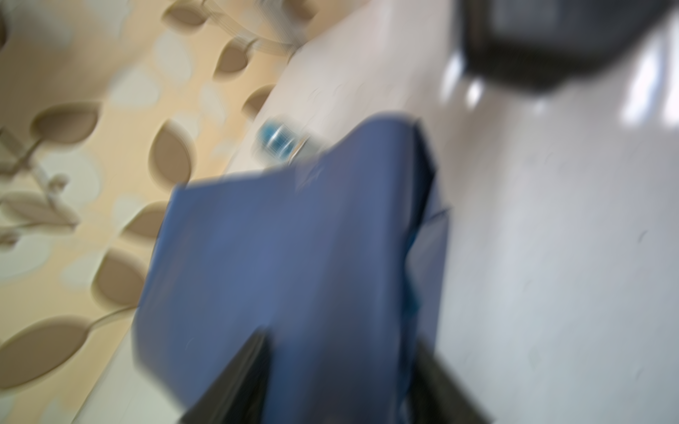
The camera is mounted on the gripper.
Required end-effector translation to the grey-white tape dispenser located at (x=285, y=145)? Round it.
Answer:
2 inches to the left / 1 inch up / 8 inches forward
